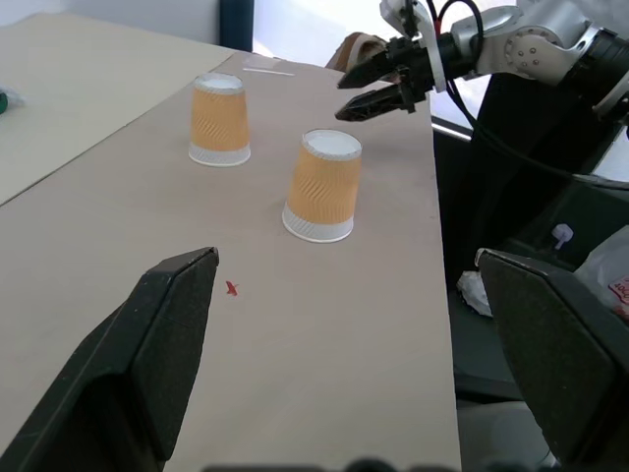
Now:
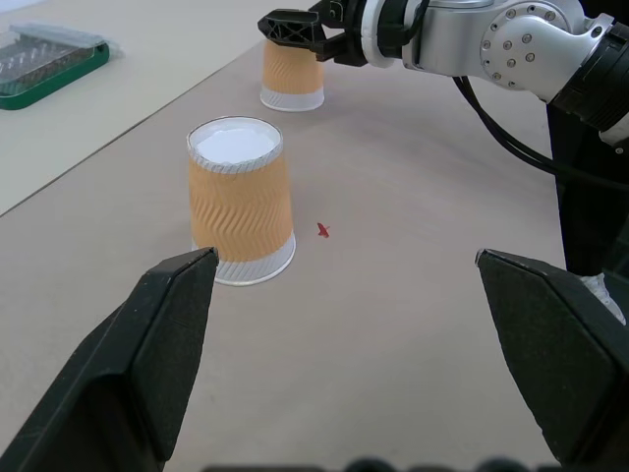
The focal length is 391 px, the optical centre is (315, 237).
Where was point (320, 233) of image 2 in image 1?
[229, 291]
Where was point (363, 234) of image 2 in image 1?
[273, 289]
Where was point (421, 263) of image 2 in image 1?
[327, 314]
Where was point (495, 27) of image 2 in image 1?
moved
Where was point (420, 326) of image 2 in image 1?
[326, 379]
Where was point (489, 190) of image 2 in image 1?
[390, 238]
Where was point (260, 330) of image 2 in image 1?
hidden
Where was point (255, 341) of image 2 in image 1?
hidden
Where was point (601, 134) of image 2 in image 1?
moved
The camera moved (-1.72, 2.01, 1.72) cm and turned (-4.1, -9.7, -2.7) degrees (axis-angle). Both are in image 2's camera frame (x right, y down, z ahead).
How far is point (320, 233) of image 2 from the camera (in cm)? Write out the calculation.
In image 1: (229, 291)
Lens distortion: small
Without the rotation = (229, 291) rotated by (4.1, 9.7, 2.7) degrees = (295, 259)
Shift in y = 259 - 233 = 26 px
Pixels from centre = 259 - 237 = 22 px
Depth = (focal length * move down - pixels from centre * move ahead) / shift = (391 * 2.01 - 22 * 1.72) / 26 = (785.91 - 37.84) / 26 = 748.07 / 26 = 28.8 cm
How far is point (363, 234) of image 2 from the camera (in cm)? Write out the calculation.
In image 1: (273, 289)
Lens distortion: small
Without the rotation = (273, 289) rotated by (4.1, 9.7, 2.7) degrees = (338, 260)
Shift in y = 260 - 234 = 26 px
Pixels from centre = 260 - 237 = 23 px
Depth = (focal length * move down - pixels from centre * move ahead) / shift = (391 * 2.01 - 23 * 1.72) / 26 = (785.91 - 39.56) / 26 = 746.35 / 26 = 28.7 cm
